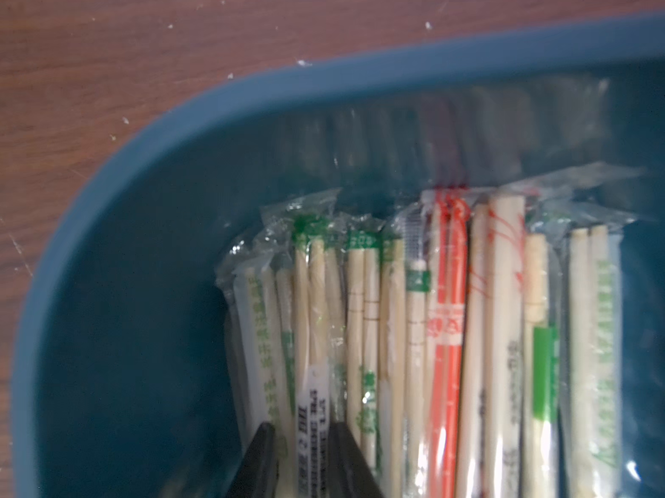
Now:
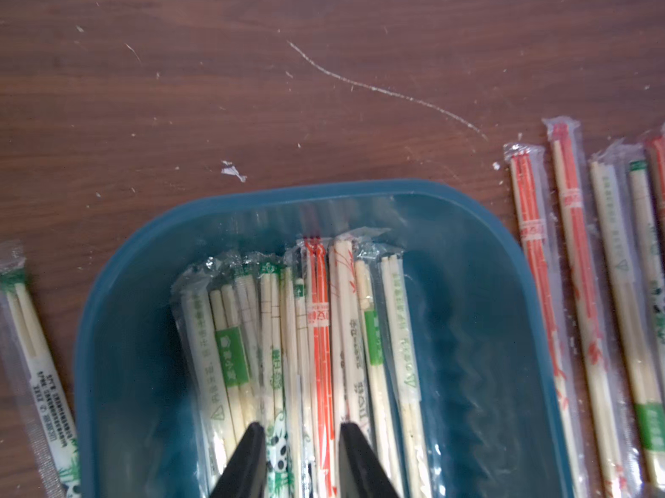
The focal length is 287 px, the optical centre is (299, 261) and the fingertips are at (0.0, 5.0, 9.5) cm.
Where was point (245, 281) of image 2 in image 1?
[323, 258]
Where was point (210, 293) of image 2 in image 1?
[275, 274]
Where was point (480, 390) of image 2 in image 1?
out of view
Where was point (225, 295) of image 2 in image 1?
[295, 278]
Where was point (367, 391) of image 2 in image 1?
[520, 461]
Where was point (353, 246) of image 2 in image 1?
[527, 207]
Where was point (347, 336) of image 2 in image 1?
[499, 367]
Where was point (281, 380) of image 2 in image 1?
[375, 420]
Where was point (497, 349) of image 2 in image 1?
out of view
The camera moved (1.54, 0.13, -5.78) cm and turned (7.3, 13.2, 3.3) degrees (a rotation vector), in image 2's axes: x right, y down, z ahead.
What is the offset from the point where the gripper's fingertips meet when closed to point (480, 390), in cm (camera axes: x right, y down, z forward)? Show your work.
In image 1: out of view, so can't triangulate
Depth by eye ≈ 13.5 cm
Right of the camera ≈ 8.5 cm
Down from the camera ≈ 5.6 cm
Offset = (right, down, depth) − fingertips = (8.5, 5.6, 13.5) − (0.0, 5.0, 9.5) = (8.5, 0.6, 4.0) cm
Between the fingers? no
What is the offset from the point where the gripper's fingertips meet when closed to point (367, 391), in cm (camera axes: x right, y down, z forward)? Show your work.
In image 1: (520, 461)
Lens distortion: small
Without the rotation = (520, 461) rotated by (-7.3, -13.2, -3.3) degrees = (454, 475)
Disparity in x = 454 − 367 = 87 px
Pixels from centre = 454 − 299 = 155 px
Depth = (focal length × move right − pixels from centre × move ahead) ÷ disparity = (287 × 1.54 − 155 × (-5.78)) ÷ 87 = (441.98 − (-895.9)) ÷ 87 = 1337.88 ÷ 87 = 15.4 cm
Right of the camera ≈ 3.6 cm
Down from the camera ≈ 6.4 cm
Offset = (right, down, depth) − fingertips = (3.6, 6.4, 15.4) − (0.0, 5.0, 9.5) = (3.6, 1.4, 5.9) cm
Between the fingers? no
